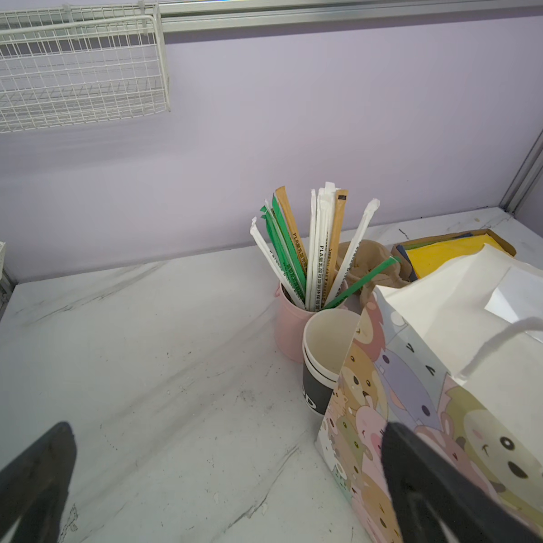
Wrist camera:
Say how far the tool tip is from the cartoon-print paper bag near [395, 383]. About 155 mm
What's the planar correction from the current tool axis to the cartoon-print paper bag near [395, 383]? 108 mm right, 69 mm down
